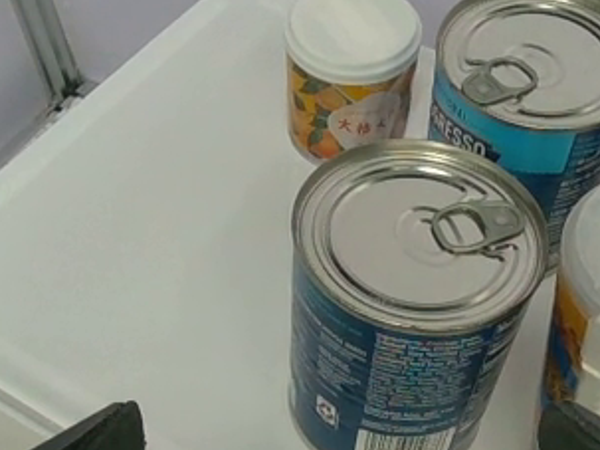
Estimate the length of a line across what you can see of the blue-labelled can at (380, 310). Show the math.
Physical size ≈ 7.5 cm
Edge pixels: (293, 309), (521, 314)
Size in the image = sqrt((521 - 293)^2 + (314 - 309)^2) = 228 px
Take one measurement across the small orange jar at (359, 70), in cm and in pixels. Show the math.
Physical size ≈ 6.0 cm
Edge pixels: (288, 70), (412, 70)
Size in the image = 412 - 288 = 124 px
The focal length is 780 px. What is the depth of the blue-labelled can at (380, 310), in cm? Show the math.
Distance = focal length * physical size / size in the image = 780 * 7.5 / 228 = 25.7 cm
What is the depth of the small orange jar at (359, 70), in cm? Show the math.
Distance = focal length * physical size / size in the image = 780 * 6.0 / 124 = 37.7 cm
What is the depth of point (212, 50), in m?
0.456
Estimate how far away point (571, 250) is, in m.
0.216
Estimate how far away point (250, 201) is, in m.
0.400
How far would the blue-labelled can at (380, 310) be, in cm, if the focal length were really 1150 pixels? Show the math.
Distance = focal length * physical size / size in the image = 1150 * 7.5 / 228 = 37.8 cm
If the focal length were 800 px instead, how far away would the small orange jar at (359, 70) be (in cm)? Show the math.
Distance = focal length * physical size / size in the image = 800 * 6.0 / 124 = 38.7 cm
